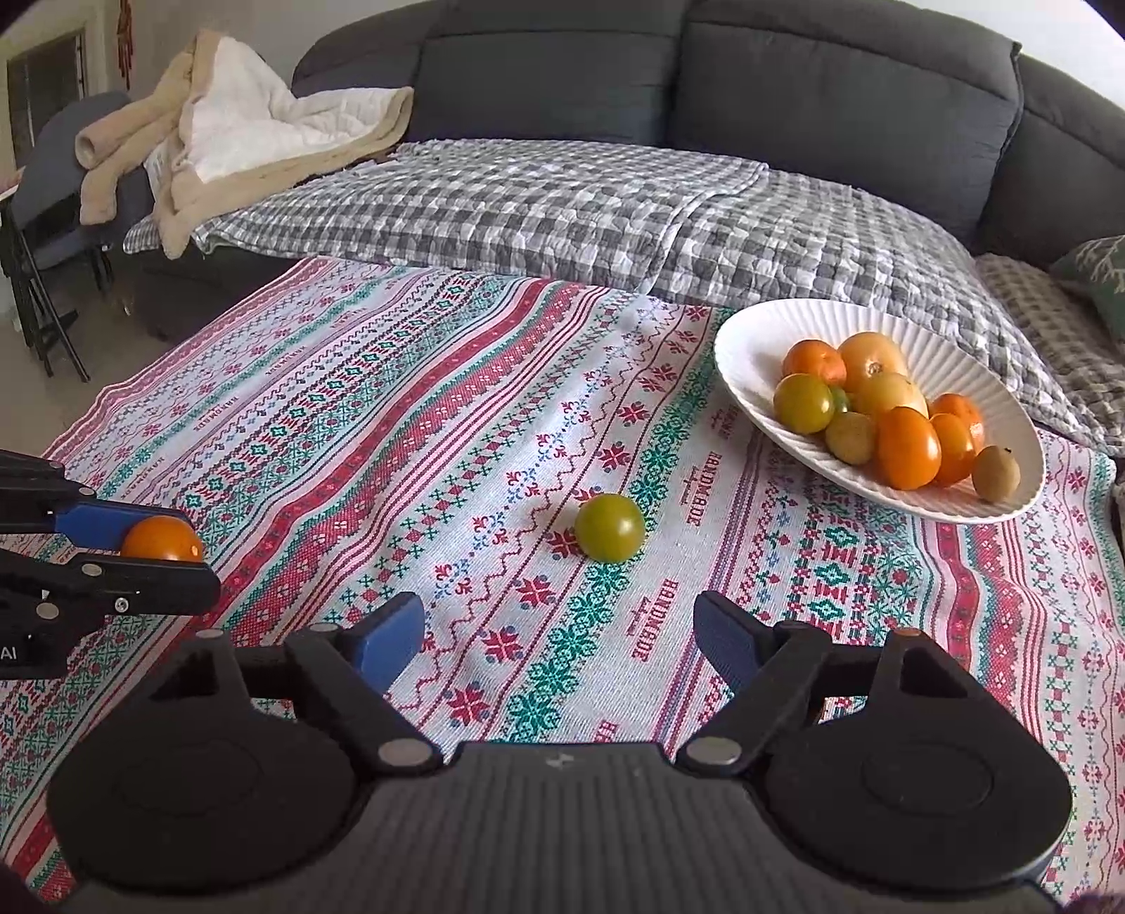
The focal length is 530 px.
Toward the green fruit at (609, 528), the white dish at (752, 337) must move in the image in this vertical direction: down.
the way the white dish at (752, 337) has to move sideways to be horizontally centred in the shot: left.
